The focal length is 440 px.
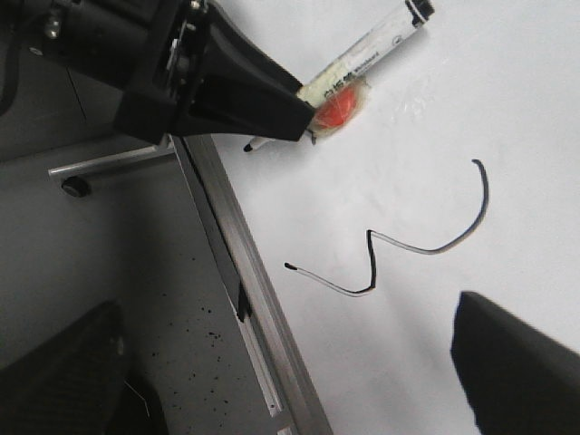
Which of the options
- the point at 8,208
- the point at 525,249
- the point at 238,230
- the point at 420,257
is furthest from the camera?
the point at 8,208

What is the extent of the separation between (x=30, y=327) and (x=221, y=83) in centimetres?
113.0

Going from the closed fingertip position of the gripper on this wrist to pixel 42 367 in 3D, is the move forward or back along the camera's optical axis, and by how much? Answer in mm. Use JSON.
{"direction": "back", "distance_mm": 38}

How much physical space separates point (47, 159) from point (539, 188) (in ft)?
4.503

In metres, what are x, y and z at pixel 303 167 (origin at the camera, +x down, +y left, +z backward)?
(-0.026, -0.006, -0.282)

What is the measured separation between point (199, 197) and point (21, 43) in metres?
0.160

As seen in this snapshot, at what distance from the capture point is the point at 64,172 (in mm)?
1260

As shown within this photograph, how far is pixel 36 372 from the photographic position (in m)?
0.078

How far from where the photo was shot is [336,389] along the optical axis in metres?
0.252

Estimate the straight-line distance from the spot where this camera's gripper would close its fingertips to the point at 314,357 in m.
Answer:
0.155

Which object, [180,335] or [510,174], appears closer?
[510,174]

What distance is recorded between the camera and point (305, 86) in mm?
256

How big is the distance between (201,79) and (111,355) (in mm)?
126

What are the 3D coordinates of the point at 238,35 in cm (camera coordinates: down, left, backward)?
(-8.3, 2.6, -21.4)

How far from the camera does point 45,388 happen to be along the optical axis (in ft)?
0.255

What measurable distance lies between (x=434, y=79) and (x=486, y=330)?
173mm

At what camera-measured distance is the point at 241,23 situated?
329mm

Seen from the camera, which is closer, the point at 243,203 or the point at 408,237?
the point at 408,237

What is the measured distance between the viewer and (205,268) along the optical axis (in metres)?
1.207

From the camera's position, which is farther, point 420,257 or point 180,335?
point 180,335

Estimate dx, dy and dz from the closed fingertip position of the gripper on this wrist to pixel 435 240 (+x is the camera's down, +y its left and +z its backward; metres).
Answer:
(-0.015, -0.073, -0.112)

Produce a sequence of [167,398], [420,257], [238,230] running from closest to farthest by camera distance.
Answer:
[420,257], [238,230], [167,398]

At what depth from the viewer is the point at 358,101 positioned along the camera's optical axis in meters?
0.260

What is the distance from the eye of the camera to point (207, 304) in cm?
116.3

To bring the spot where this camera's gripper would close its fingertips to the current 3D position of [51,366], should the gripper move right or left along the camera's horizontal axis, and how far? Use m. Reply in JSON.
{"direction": "left", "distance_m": 0.044}

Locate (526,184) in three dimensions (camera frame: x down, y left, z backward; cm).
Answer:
(-1.1, -10.8, -20.9)

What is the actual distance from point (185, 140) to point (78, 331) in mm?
261
